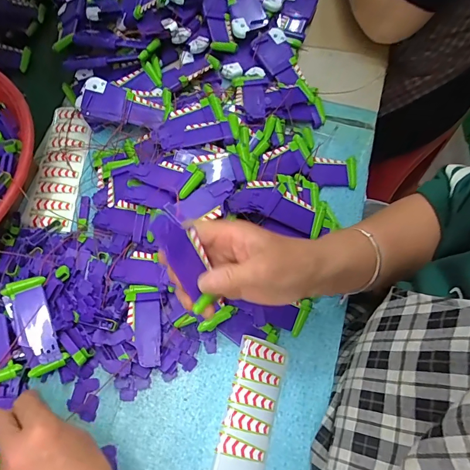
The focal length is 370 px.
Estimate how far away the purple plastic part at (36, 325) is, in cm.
38.2
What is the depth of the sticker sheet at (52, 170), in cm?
49.3
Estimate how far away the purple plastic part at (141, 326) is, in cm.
40.0
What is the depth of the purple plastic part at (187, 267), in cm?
29.8
